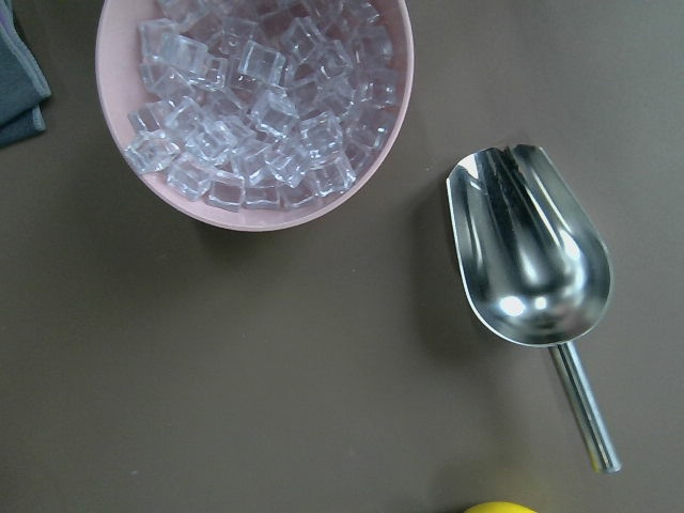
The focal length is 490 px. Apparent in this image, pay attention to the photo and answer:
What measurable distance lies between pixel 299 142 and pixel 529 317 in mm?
205

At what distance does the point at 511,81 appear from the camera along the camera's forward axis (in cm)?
36.7

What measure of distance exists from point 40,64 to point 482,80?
368 millimetres

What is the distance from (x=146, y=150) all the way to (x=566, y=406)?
0.367 meters

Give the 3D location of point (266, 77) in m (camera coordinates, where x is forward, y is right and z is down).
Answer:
(0.348, -0.054, -0.125)

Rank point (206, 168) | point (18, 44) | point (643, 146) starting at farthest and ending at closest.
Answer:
point (18, 44) → point (643, 146) → point (206, 168)

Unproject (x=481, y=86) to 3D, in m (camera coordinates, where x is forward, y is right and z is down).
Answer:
(0.371, 0.104, -0.127)

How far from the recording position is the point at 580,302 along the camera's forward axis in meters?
0.348

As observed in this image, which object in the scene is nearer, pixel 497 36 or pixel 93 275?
pixel 497 36

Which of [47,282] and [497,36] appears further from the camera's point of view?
[47,282]

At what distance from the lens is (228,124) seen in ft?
1.126

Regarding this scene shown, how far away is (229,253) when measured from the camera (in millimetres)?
418

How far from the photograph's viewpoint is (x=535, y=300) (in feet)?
1.193

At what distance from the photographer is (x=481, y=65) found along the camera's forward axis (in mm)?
369

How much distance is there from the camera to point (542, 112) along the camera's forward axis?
36.7 centimetres

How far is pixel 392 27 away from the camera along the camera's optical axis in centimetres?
29.7

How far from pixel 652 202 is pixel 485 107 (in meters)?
0.141

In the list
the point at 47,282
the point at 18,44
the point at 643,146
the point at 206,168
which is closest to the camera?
the point at 206,168

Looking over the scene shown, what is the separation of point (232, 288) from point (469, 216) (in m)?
0.204

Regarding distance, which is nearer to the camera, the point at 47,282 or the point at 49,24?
the point at 49,24

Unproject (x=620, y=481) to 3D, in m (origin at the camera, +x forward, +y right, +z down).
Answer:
(0.394, 0.222, 0.181)

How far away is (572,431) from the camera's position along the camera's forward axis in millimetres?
394

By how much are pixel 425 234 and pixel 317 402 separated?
6.70 inches
